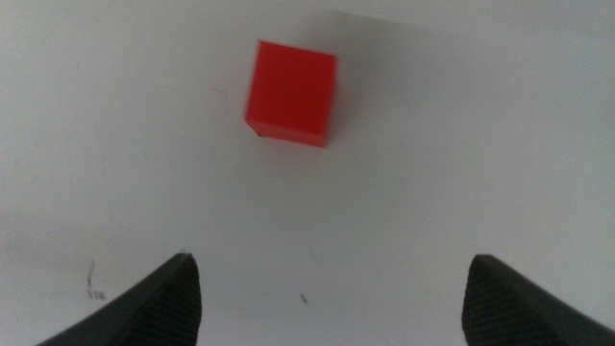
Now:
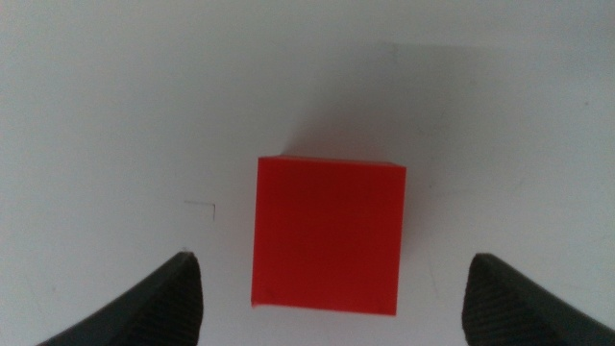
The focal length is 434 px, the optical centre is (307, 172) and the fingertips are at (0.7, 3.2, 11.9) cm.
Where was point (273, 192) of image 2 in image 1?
[267, 60]
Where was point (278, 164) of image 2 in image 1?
[272, 46]
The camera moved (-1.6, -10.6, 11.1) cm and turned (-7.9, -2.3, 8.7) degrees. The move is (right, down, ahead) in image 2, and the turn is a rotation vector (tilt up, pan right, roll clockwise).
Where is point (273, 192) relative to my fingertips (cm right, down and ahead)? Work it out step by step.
Same point in image 1: (267, 60)
Lens distortion: small
Corrected for the turn = (267, 60) rotated by (7.9, 2.3, -8.7) degrees = (261, 1)
Parallax in y = 1 − 192 = -191 px
Pixels from centre = 1 − 172 = -171 px
Depth = (focal length × move down − pixels from centre × move ahead) ÷ parallax = (434 × (-10.6) − (-171) × 11.1) ÷ (-191) = (-4600.4 − (-1898.1)) ÷ (-191) = -2702.3 ÷ (-191) = 14.1 cm
Right of the camera = (x − centre x) × depth ÷ focal length = (273 − 307) × 14.1 ÷ 434 = -1.1 cm
Down from the camera = (y − centre y) × depth ÷ focal length = (192 − 172) × 14.1 ÷ 434 = 0.6 cm
Offset = (right, down, depth) − fingertips = (-1.1, 0.6, 14.1) − (0.7, 3.2, 11.9) = (-1.8, -2.6, 2.2) cm
If I closed now, would that point be between the fingertips? no
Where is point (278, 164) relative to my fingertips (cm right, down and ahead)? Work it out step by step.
Same point in image 1: (272, 46)
Lens distortion: small
Corrected for the turn = (272, 46) rotated by (7.9, 2.3, -8.7) degrees = (264, -15)
Parallax in y = -15 − 164 = -179 px
Pixels from centre = -15 − 172 = -187 px
Depth = (focal length × move down − pixels from centre × move ahead) ÷ parallax = (434 × (-10.6) − (-187) × 11.1) ÷ (-179) = (-4600.4 − (-2075.7)) ÷ (-179) = -2524.7 ÷ (-179) = 14.1 cm
Right of the camera = (x − centre x) × depth ÷ focal length = (278 − 307) × 14.1 ÷ 434 = -0.9 cm
Down from the camera = (y − centre y) × depth ÷ focal length = (164 − 172) × 14.1 ÷ 434 = -0.3 cm
Offset = (right, down, depth) − fingertips = (-0.9, -0.3, 14.1) − (0.7, 3.2, 11.9) = (-1.6, -3.5, 2.2) cm
If I closed now, would that point be between the fingertips? no
